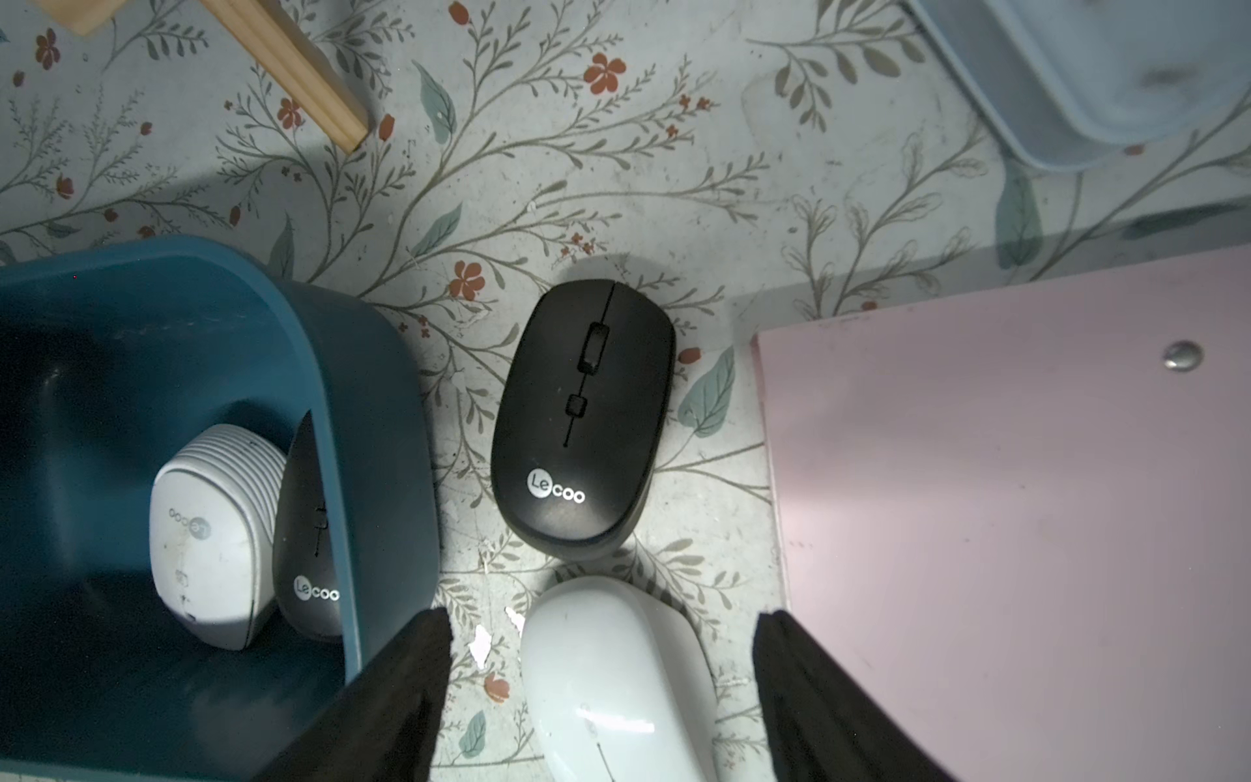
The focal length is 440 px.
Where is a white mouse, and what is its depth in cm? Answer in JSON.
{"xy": [614, 669], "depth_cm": 15.3}
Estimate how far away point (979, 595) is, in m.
0.141
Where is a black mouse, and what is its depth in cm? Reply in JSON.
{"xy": [584, 403], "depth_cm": 14.8}
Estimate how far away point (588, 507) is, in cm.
14.8
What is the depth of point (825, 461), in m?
0.144
